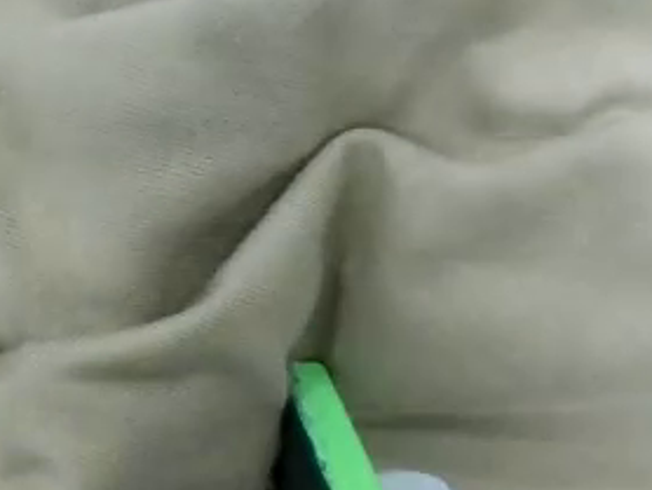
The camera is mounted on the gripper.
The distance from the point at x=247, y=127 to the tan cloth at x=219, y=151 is 0.5 cm.
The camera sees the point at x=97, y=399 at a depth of 11.5 cm.
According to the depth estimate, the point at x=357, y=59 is 12.6 cm from the camera.
